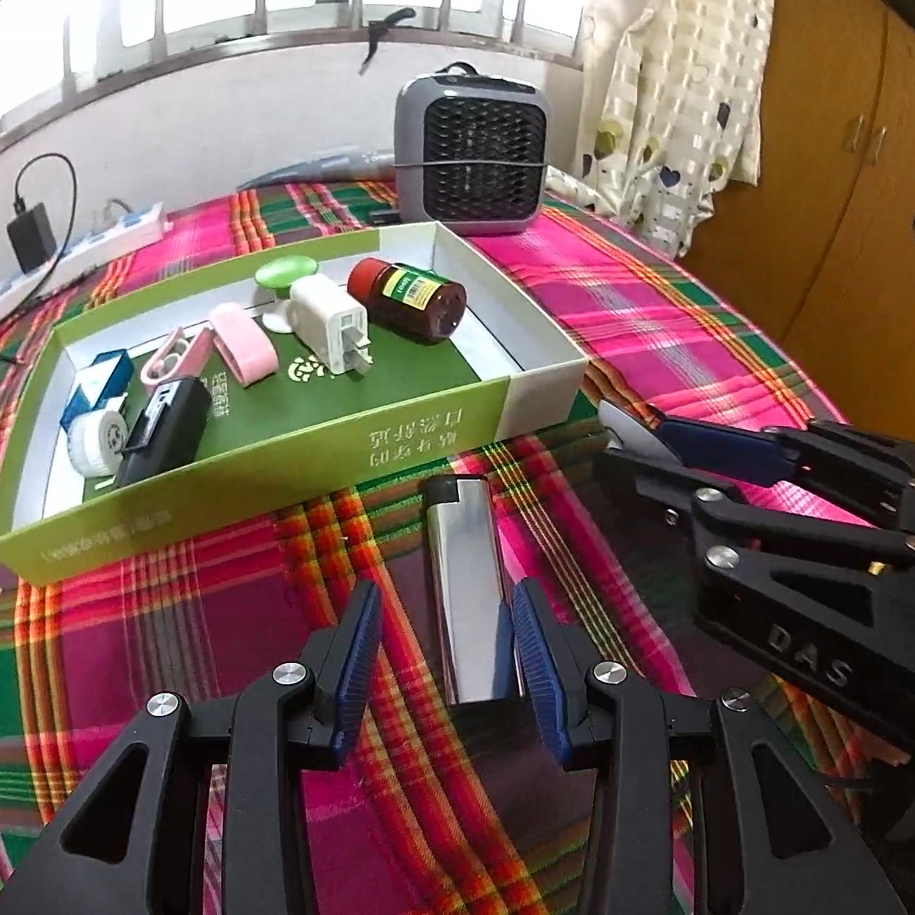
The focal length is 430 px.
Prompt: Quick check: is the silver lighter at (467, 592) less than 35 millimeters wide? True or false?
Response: True.

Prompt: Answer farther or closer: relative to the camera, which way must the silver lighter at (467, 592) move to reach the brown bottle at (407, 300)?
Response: farther

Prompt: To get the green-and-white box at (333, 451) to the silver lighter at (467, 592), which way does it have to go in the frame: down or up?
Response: down

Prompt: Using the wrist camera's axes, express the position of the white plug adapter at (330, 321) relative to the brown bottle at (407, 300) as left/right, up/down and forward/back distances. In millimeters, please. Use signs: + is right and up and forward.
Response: [-30, -18, -22]

